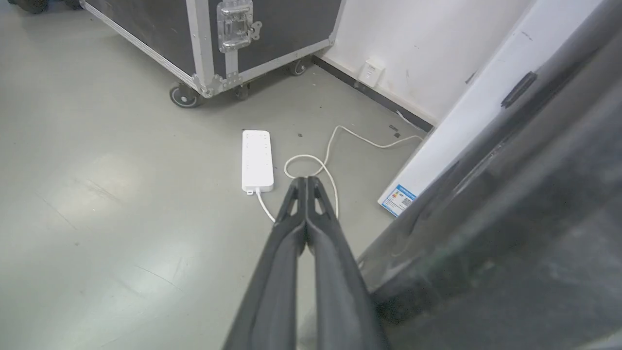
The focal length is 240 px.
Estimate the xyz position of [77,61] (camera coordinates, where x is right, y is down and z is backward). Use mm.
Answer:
(-1014, -476, -980)

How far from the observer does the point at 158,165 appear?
0.722m

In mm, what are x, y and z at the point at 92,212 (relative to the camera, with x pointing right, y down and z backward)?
(-563, 110, -595)

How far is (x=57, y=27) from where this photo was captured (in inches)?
44.61

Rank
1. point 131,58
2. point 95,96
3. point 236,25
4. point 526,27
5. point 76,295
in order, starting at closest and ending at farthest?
point 526,27 < point 76,295 < point 236,25 < point 95,96 < point 131,58

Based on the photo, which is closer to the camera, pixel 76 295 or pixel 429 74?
pixel 76 295

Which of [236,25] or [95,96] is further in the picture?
[95,96]

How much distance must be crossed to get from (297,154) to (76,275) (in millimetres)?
657

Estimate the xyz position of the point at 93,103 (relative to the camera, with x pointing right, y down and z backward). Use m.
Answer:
(-0.791, -0.244, -0.838)

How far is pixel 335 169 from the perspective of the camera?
0.836 m

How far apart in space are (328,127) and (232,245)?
587mm

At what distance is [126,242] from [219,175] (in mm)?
289

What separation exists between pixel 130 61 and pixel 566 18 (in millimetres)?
1405

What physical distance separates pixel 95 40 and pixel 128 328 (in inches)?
52.54

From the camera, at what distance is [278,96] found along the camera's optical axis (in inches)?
41.65

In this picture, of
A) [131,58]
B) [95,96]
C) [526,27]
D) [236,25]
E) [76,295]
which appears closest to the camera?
[526,27]

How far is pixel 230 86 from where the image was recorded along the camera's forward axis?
0.783 m

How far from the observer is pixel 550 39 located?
0.319 meters

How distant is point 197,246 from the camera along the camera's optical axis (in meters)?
0.594

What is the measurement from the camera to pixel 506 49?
359mm

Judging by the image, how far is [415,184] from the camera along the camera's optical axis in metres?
0.612

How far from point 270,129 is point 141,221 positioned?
0.509 meters

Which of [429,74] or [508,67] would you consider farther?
[429,74]
